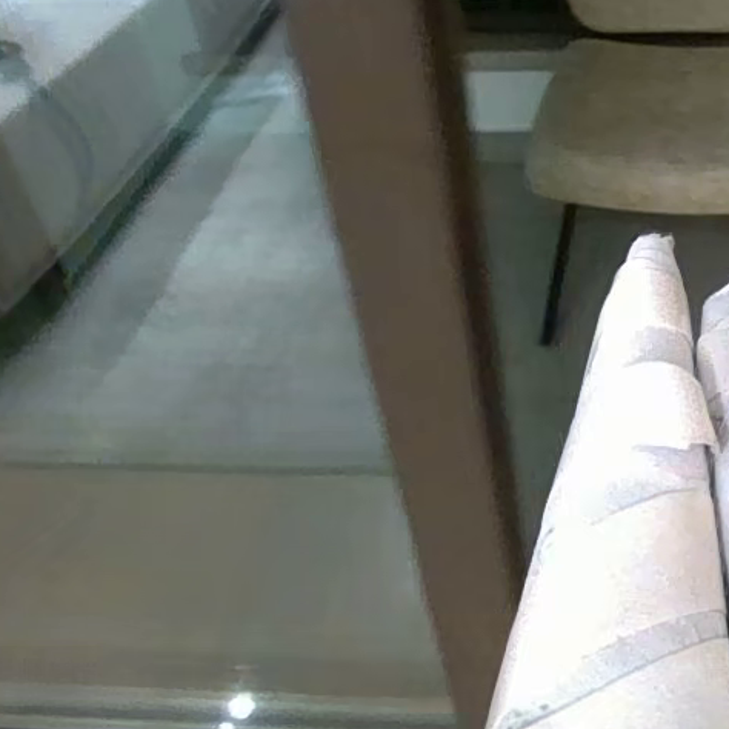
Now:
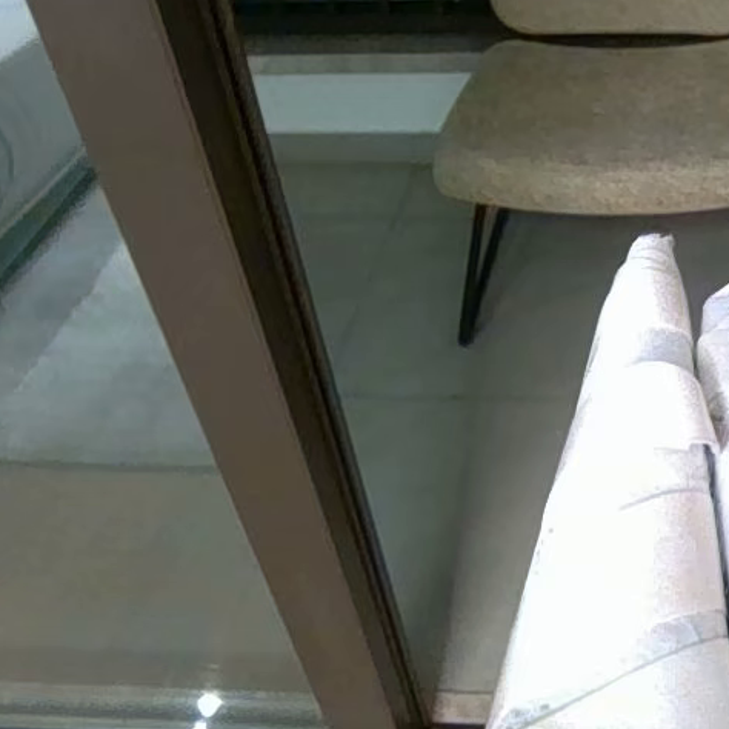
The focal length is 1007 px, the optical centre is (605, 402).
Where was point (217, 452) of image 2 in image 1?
[401, 457]
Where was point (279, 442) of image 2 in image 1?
[468, 446]
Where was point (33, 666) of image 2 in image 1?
[158, 672]
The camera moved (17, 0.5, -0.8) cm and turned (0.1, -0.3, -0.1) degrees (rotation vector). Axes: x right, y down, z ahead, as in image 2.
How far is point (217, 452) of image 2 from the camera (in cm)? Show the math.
Match in image 1: (401, 457)
Lens distortion: small
Corrected for the turn = (401, 457) rotated by (-0.1, 0.3, 0.1) degrees = (406, 458)
Shift in x = 406 - 217 = 189 px
Pixels from centre = 406 - 605 = -199 px
Depth = (focal length × move right - pixels from centre × move ahead) / shift = (1007 × 17 - (-199) × (-0.8)) / 189 = (17119 - 159.2) / 189 = 16959.8 / 189 = 89.7 cm
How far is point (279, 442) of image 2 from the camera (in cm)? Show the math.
Match in image 1: (468, 446)
Lens distortion: small
Corrected for the turn = (468, 446) rotated by (-0.1, 0.3, 0.1) degrees = (473, 447)
Shift in x = 473 - 279 = 194 px
Pixels from centre = 473 - 605 = -132 px
Depth = (focal length × move right - pixels from centre × move ahead) / shift = (1007 × 17 - (-132) × (-0.8)) / 194 = (17119 - 105.6) / 194 = 17013.4 / 194 = 87.7 cm
